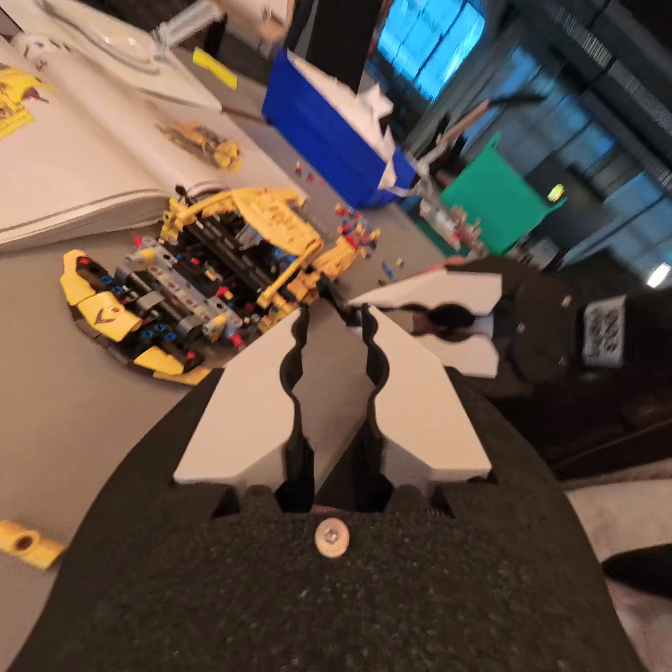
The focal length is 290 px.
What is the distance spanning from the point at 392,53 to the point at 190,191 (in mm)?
6585

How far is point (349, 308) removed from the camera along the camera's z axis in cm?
16.2

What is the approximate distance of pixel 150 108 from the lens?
316mm

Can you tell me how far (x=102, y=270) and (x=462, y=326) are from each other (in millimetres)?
227

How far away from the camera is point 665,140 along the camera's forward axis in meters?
4.00

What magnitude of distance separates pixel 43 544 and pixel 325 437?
0.15 metres

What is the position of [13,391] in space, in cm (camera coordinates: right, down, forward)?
(-15.0, 2.6, 13.7)

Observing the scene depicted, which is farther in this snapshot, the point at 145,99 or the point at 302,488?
the point at 145,99

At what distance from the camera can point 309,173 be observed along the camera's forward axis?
530 millimetres

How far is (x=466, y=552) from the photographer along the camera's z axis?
48 millimetres

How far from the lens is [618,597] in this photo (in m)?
0.18

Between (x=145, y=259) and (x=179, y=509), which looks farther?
(x=145, y=259)

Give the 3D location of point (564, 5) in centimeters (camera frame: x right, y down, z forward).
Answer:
(310.4, -446.8, 387.5)

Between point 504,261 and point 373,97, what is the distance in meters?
0.66

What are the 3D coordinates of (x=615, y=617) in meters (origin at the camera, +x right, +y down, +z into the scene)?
(0.043, 0.043, 0.044)

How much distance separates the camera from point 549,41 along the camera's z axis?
14.693 ft

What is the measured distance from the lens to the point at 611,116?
4.46m

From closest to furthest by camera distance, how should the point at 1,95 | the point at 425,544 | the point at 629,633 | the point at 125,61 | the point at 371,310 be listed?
the point at 425,544
the point at 371,310
the point at 629,633
the point at 1,95
the point at 125,61

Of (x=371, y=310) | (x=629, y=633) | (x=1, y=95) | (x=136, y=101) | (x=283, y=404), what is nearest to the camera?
(x=283, y=404)

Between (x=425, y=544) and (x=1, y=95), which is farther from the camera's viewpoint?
(x=1, y=95)

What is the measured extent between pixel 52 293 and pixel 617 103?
272.94 inches

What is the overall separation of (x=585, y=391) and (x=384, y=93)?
6.18 meters

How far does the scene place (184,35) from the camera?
0.41 metres
